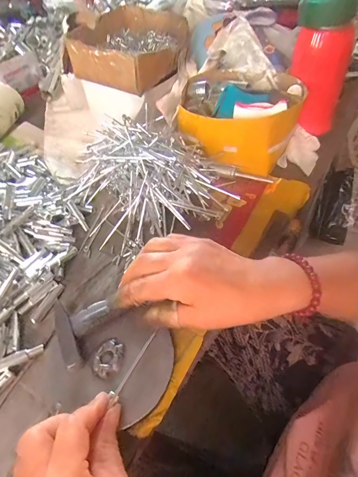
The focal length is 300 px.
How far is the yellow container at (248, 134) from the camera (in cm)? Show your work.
Opposite edges: (174, 117), (298, 117)
True span ≈ 19.5 cm
Span in pixels = 298 − 174 = 124 px
Depth = focal length × true span ÷ span in pixels = 300 × 19.5 ÷ 124 = 47.2 cm
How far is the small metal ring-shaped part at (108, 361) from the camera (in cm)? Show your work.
Opposite edges: (121, 342), (95, 376)
True span ≈ 4.2 cm
Span in pixels = √((121 − 95)² + (376 − 342)²) = 43 px
Depth = focal length × true span ÷ span in pixels = 300 × 4.2 ÷ 43 = 29.3 cm
